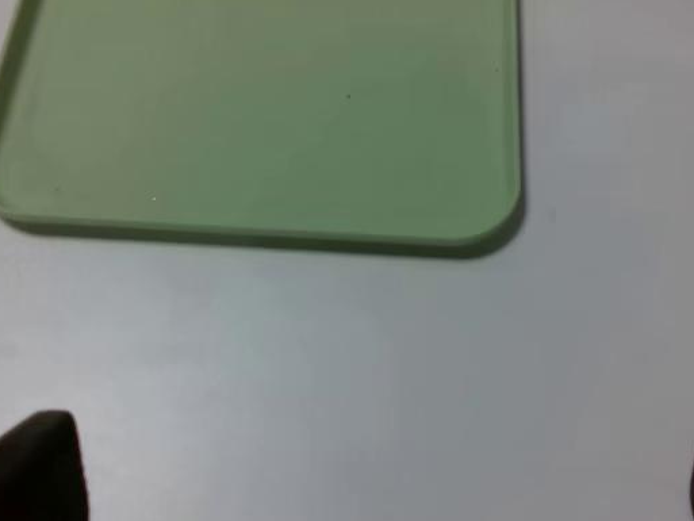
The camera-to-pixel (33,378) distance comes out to 35.5cm.
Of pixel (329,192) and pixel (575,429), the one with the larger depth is pixel (329,192).
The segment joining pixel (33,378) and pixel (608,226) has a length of 26.4cm.
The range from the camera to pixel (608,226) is 37.7cm.
